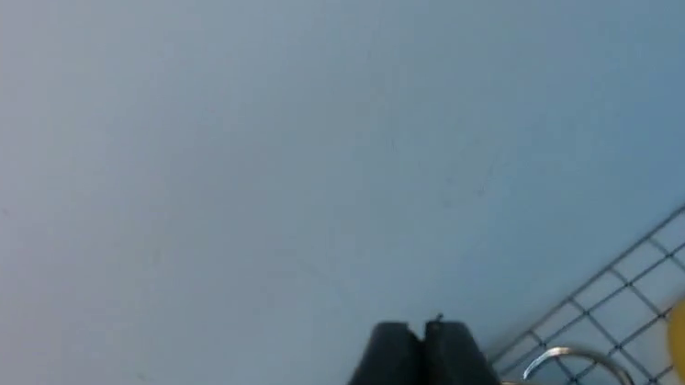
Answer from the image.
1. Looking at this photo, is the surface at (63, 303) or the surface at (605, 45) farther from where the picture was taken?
the surface at (605, 45)
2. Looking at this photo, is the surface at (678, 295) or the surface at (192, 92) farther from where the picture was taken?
the surface at (678, 295)
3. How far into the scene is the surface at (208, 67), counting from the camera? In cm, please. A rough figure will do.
34 cm
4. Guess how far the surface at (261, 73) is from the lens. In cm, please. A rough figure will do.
36 cm
